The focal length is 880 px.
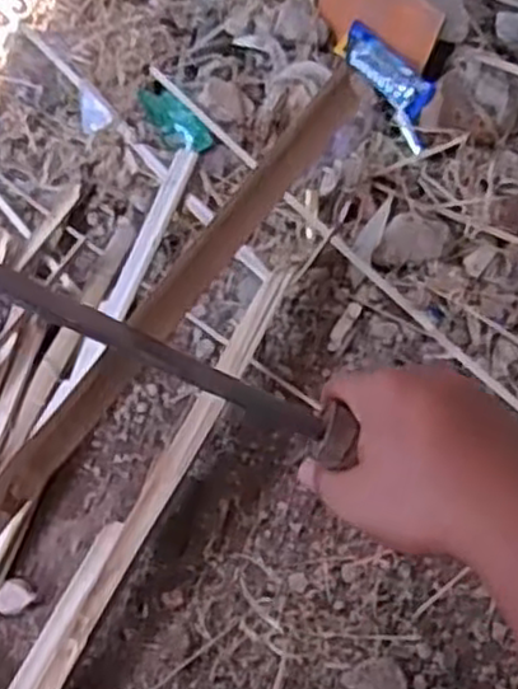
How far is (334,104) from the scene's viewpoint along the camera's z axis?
49.3cm

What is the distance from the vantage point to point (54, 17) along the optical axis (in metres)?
1.266

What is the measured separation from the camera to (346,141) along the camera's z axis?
109.8 centimetres

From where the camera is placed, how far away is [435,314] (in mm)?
1000

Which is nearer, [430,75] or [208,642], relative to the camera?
[208,642]

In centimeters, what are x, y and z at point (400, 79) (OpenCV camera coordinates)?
(17.4, -31.8, 110.5)

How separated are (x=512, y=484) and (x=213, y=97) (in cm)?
89.1

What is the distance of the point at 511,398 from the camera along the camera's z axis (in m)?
0.940

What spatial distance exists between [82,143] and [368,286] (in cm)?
41.4

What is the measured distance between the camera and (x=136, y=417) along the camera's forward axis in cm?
96.4

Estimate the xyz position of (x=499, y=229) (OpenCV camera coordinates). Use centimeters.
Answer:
(28.4, -13.5, 103.9)

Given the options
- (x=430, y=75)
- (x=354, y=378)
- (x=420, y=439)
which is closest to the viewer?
(x=420, y=439)

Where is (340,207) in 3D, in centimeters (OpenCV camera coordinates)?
(9.8, -16.0, 106.9)

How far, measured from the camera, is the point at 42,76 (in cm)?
121.5

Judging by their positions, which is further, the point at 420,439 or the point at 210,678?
the point at 210,678

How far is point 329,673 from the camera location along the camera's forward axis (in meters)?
0.792

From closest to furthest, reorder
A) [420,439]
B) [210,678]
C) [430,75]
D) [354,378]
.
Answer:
1. [420,439]
2. [354,378]
3. [210,678]
4. [430,75]

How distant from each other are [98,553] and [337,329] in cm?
36.6

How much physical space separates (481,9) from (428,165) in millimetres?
264

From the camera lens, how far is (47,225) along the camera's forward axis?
1.118 metres

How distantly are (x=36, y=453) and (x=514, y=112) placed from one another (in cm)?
86.0

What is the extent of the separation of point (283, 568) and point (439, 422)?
1.714ft

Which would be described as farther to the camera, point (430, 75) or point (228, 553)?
point (430, 75)
